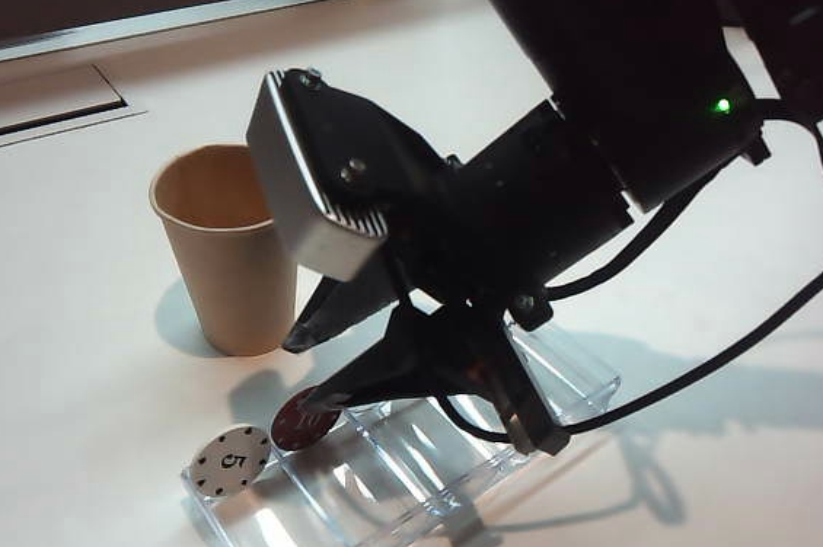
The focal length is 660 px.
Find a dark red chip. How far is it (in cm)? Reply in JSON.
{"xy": [297, 429], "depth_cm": 30.6}
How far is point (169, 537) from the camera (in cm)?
28.4
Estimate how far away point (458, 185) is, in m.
0.230
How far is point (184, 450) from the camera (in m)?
0.317
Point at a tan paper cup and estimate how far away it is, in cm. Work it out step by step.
Location: (236, 266)
Edges: (190, 153), (270, 350)
Apparent span = sqrt((270 - 190)^2 + (350 - 153)^2) = 213 px
Real span: about 10.8 cm
Depth = focal length * real span / apparent span = 660 * 10.8 / 213 = 33.5 cm
